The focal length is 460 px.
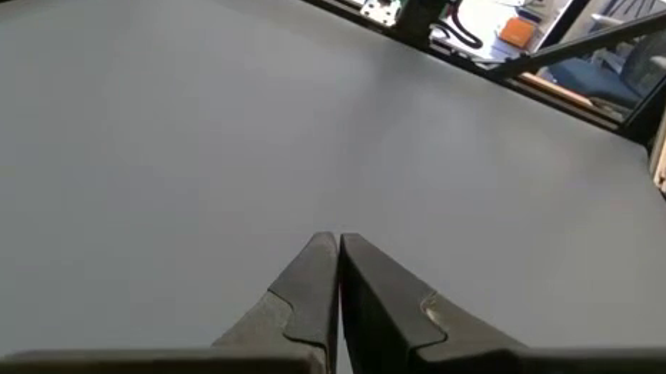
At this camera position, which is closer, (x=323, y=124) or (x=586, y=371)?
(x=586, y=371)

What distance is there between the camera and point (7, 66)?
0.308 m

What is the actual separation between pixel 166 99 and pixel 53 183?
13.1 cm

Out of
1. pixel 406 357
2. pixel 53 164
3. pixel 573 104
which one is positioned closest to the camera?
pixel 406 357

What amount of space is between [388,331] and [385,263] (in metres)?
0.022

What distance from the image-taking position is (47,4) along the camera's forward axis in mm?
396

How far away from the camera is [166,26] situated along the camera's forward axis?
45.4 cm

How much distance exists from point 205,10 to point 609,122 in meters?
0.637

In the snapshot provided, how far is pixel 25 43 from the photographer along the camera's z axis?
1.106ft

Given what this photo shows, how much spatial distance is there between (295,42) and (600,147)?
1.509 feet

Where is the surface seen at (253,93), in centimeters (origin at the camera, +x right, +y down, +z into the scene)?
(-7.3, -8.5, 41.5)

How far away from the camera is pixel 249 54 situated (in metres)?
0.476

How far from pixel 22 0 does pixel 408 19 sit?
503 millimetres

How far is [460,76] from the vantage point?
2.291 ft

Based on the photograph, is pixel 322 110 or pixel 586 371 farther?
pixel 322 110

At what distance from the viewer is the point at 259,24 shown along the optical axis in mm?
553

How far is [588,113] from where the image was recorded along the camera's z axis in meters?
0.766

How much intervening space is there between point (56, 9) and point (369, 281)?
44.7cm

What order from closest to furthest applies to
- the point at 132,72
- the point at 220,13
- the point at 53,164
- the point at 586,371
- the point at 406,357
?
the point at 586,371 < the point at 406,357 < the point at 53,164 < the point at 132,72 < the point at 220,13

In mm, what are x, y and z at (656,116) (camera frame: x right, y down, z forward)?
(476, -105, 717)

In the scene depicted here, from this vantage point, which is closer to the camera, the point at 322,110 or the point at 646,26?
the point at 322,110

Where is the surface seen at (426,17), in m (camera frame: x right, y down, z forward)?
(0.136, -0.249, 0.687)

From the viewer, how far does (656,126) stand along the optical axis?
0.724 meters
